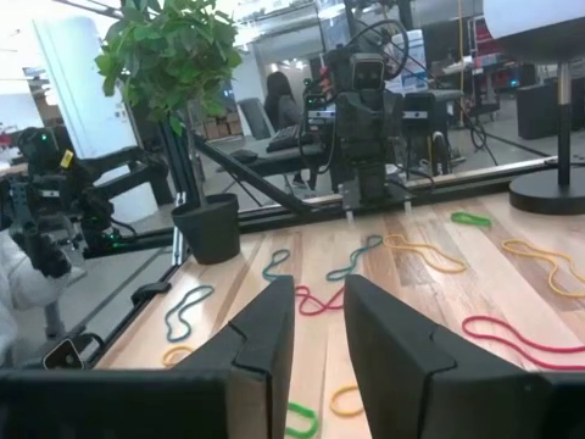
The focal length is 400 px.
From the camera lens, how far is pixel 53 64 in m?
3.741

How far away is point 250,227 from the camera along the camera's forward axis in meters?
0.801

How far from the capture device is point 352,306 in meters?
0.095

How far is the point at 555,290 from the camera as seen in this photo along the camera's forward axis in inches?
16.29

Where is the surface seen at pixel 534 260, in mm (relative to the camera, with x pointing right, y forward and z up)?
(289, 479, -49)

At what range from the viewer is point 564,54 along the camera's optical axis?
1.794 feet

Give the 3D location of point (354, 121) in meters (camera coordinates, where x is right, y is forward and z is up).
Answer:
(0.087, 0.568, 0.139)

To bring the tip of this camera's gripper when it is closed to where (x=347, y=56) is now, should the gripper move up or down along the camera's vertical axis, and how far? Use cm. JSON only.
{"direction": "up", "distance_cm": 26.9}

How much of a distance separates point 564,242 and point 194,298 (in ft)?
1.632

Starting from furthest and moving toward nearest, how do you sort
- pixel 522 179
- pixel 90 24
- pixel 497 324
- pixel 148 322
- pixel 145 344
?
1. pixel 90 24
2. pixel 522 179
3. pixel 148 322
4. pixel 145 344
5. pixel 497 324

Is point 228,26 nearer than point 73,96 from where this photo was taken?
Yes

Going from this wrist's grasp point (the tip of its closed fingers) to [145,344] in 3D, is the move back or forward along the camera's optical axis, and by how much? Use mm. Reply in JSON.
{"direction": "forward", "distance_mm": 368}

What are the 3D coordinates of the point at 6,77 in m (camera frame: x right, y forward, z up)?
(-2.947, 3.985, 1.465)

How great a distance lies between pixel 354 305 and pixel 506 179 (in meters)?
0.738

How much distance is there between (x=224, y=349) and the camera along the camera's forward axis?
0.212 ft

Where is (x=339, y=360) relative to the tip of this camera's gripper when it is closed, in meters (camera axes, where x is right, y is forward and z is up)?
(0.037, 0.271, -0.116)

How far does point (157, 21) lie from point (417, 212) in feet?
1.676

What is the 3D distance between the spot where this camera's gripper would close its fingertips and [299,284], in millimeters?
441

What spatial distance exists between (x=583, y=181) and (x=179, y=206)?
655 mm

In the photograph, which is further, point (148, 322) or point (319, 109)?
point (319, 109)

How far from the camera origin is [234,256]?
2.277 feet

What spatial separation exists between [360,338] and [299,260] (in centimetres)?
53.1

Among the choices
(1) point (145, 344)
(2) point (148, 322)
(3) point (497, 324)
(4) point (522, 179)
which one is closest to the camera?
(3) point (497, 324)

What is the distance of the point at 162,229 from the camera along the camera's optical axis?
34.22 inches

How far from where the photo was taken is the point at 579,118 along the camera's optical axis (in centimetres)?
397.0

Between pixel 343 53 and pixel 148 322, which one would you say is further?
pixel 343 53

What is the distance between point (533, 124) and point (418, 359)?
4.750 m
